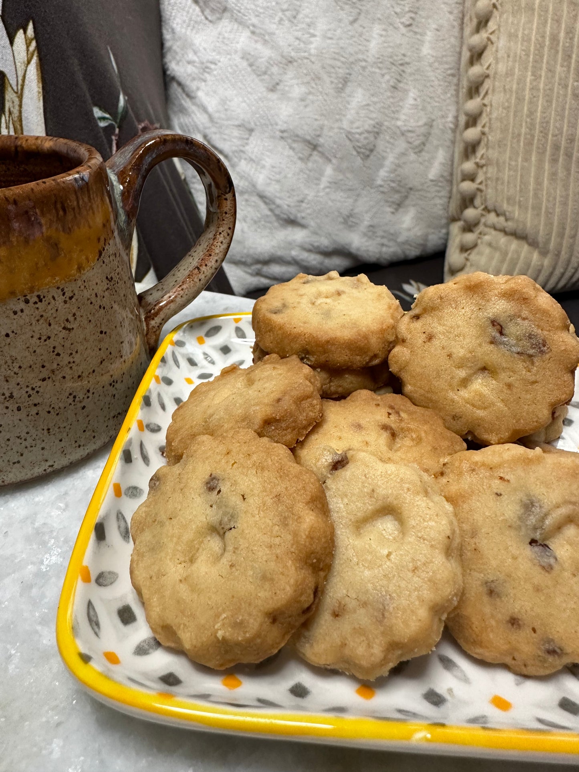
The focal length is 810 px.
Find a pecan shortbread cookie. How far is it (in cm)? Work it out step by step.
Location: (230, 549)
Endpoints: (204, 663), (255, 436)
Size in pixels = √((255 − 204)² + (663 − 436)²) = 233 px
Physical size ≈ 5.8 cm
Distance = focal length × physical size ÷ size in pixels = 810 × 5.8 ÷ 233 = 20.2 cm
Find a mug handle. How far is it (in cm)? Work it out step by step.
Location: (206, 243)
Endpoints: (152, 353), (166, 130)
Size in pixels = √((166 − 152)² + (353 − 130)²) = 223 px
Physical size ≈ 7.6 cm
Distance = focal length × physical size ÷ size in pixels = 810 × 7.6 ÷ 223 = 27.6 cm
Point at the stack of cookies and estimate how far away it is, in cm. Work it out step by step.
Location: (329, 328)
Endpoints: (254, 306), (391, 347)
Size in pixels = √((391 − 254)² + (347 − 306)²) = 143 px
Physical size ≈ 4.6 cm
Distance = focal length × physical size ÷ size in pixels = 810 × 4.6 ÷ 143 = 26.1 cm
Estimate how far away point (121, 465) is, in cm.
23.5
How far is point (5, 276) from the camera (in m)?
0.21
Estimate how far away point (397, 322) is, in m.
0.26
